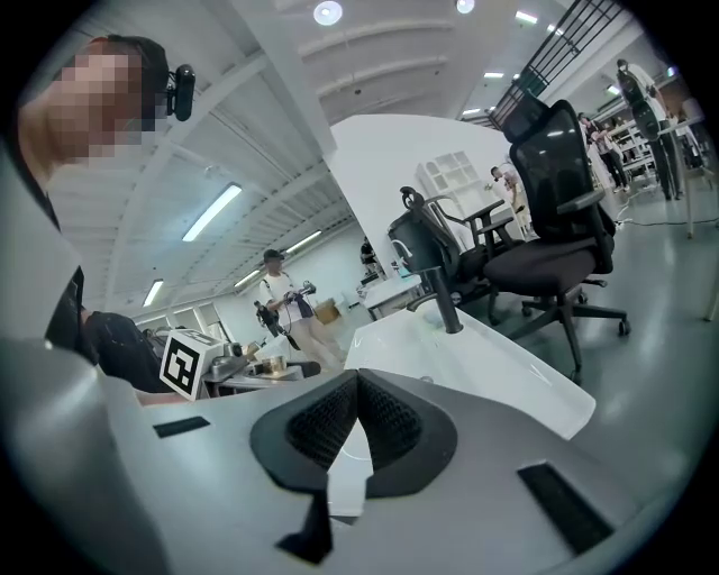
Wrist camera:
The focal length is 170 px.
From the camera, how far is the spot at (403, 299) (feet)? Roughly 4.4 ft.
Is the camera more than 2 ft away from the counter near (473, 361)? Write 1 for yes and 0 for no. 0
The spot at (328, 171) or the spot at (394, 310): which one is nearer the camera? The spot at (394, 310).
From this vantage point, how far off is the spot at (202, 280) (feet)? Roughly 11.9 ft.
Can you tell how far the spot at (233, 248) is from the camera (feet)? Roughly 11.1 ft.
